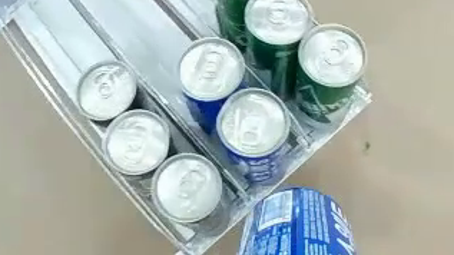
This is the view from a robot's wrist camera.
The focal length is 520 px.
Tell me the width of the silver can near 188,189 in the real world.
Close to 5.3 cm.
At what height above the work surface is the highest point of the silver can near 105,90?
Its top is 12.4 cm up.
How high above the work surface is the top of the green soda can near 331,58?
Its top is 14.3 cm up.
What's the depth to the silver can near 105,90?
Somewhere near 38.9 cm.
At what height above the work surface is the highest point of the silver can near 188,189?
Its top is 12.7 cm up.
